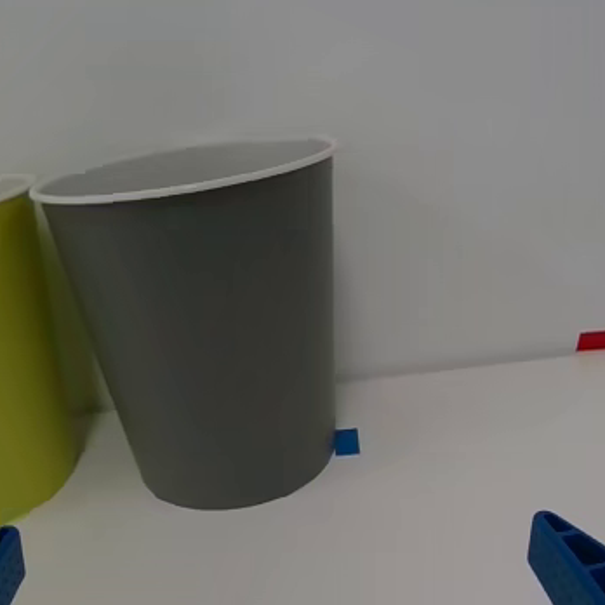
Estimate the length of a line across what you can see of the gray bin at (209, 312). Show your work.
True size ≈ 28.1 cm
Opposite edges: (181, 151), (220, 508)
Size in the image = √((220 − 181)² + (508 − 151)²) = 359 px
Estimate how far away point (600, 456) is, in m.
0.48
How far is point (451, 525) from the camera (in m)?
0.43
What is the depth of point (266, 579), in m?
0.41
